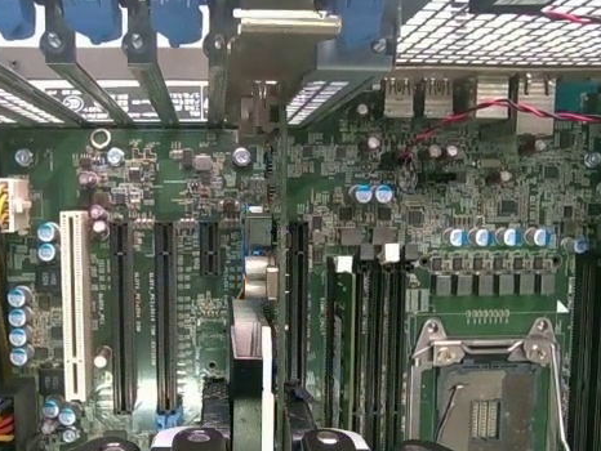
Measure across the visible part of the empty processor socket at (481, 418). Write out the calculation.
Physical size ≈ 4.6 cm
Edge pixels: (440, 417), (531, 420)
Size in pixels = √((531 - 440)² + (420 - 417)²) = 91 px
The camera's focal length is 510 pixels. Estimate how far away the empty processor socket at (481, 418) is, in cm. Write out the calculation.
Depth = focal length × physical size / size in pixels = 510 × 4.6 / 91 = 25.8 cm
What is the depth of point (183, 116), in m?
0.215
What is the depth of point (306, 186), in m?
0.240
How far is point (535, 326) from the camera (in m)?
0.249
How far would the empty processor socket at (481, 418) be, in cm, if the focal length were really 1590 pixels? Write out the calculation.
Depth = focal length × physical size / size in pixels = 1590 × 4.6 / 91 = 80.4 cm
